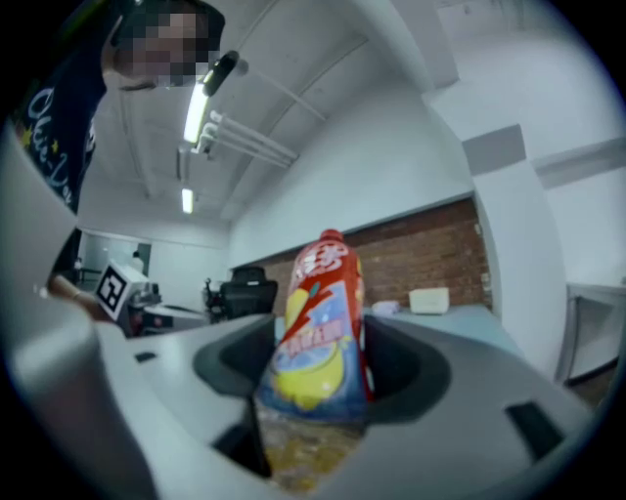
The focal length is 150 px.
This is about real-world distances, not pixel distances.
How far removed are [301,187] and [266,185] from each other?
127.8cm

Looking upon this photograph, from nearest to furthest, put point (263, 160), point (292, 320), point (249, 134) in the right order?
point (292, 320)
point (249, 134)
point (263, 160)

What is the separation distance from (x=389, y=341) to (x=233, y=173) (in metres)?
3.501

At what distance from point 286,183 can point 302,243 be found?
1067mm

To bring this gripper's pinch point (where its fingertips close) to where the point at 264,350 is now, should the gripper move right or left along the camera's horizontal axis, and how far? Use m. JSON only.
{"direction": "left", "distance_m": 0.027}

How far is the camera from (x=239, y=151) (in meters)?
2.159

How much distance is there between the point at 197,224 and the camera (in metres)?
3.854

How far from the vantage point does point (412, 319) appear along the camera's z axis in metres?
0.638

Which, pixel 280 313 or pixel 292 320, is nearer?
pixel 292 320

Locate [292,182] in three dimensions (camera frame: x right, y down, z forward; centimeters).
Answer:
(-35.8, -86.9, 194.8)

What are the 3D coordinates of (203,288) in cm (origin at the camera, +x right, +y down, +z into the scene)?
(-320.9, 125.0, 341.6)

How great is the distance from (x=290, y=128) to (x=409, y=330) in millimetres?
2444

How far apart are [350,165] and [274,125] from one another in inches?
53.44

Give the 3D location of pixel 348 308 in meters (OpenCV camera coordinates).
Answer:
(0.018, 0.039, 0.083)

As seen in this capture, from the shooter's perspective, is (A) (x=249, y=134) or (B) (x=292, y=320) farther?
(A) (x=249, y=134)

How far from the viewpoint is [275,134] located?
1821mm

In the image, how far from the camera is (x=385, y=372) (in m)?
0.062

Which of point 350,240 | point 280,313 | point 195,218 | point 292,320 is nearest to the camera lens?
point 292,320

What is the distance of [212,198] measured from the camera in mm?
3321

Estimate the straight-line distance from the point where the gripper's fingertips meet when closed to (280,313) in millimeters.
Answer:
2262

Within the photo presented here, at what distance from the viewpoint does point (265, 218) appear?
245.7cm

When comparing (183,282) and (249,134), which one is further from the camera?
(183,282)

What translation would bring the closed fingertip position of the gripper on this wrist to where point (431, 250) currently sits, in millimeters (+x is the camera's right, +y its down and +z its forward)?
(762, -10, 732)

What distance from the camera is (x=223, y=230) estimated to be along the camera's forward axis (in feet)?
14.380

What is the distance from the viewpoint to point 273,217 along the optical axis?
2229mm

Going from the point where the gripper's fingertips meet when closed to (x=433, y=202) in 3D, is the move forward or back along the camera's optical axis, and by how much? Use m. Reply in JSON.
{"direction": "forward", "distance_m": 0.650}

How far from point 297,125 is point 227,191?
247.9 centimetres
